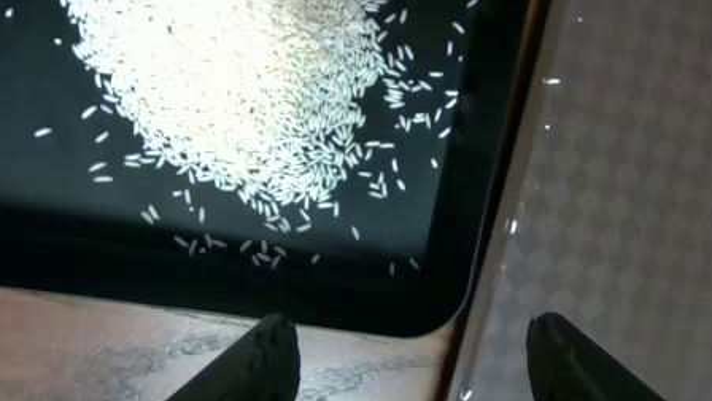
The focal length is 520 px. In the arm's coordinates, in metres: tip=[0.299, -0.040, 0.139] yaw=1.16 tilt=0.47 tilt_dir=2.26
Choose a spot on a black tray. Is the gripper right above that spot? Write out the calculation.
Black tray: pixel (11, 223)
Where the gripper would land: (336, 218)
Offset right in the picture ≈ -0.134 m
Offset up in the picture ≈ 0.000 m
Picture right, in the arm's axes = (cos(yaw), sin(yaw)) = (cos(1.16), sin(1.16)) = (0.399, 0.917)
Picture up, in the arm's axes = (-sin(yaw), cos(yaw)) = (-0.917, 0.399)
Move = offset right × picture right + offset up × picture up = -0.134 × (0.399, 0.917) + 0.000 × (-0.917, 0.399) = (-0.053, -0.123) m
New position = tip + move = (0.299, -0.040) + (-0.053, -0.123) = (0.246, -0.163) m
Distance to move = √((-0.053)² + (-0.123)²) = 0.134 m
Lined up (within 0.02 m)? 0.134 ≥ 0.02, so no
